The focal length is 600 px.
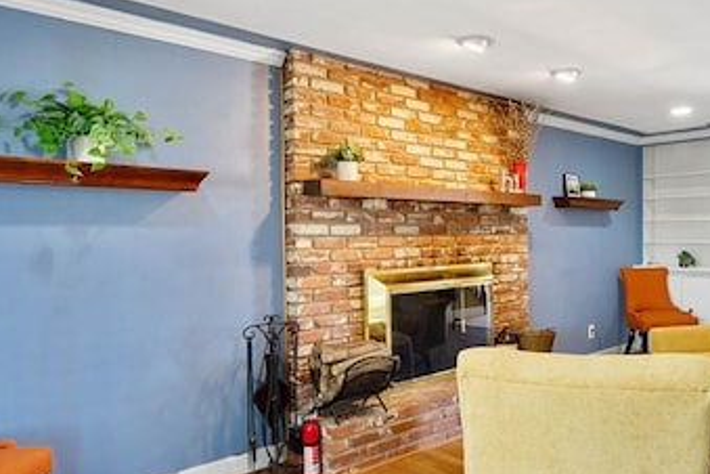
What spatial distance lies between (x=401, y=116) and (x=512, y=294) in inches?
67.2

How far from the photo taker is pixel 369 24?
300cm

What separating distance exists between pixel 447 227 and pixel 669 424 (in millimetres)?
2738

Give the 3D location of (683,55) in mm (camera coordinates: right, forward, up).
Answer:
(1946, 3286, 1072)

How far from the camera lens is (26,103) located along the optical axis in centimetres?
278

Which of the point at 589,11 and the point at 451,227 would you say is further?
the point at 451,227

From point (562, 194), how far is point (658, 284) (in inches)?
55.3

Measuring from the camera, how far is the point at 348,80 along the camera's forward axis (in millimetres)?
3635

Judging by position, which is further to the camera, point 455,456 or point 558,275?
point 558,275

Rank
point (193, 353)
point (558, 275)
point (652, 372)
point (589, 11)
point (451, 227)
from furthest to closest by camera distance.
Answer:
point (558, 275) > point (451, 227) > point (193, 353) > point (589, 11) > point (652, 372)

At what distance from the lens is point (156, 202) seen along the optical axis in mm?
3089

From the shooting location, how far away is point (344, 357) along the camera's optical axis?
3.41 m

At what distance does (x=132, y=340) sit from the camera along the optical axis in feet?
9.96

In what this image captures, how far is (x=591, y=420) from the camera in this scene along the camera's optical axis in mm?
1627

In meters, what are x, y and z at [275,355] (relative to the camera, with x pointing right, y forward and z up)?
(-0.40, 3.37, -0.63)

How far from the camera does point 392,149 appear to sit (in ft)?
12.7

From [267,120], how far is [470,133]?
1597mm

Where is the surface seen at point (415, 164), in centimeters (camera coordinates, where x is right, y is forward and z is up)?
(43, 400, 48)

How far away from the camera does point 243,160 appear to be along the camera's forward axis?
336 cm

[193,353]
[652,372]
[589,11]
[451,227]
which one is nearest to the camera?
[652,372]

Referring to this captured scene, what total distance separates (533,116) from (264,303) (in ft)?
8.57

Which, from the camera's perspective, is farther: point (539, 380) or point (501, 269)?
point (501, 269)

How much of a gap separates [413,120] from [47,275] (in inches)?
88.7
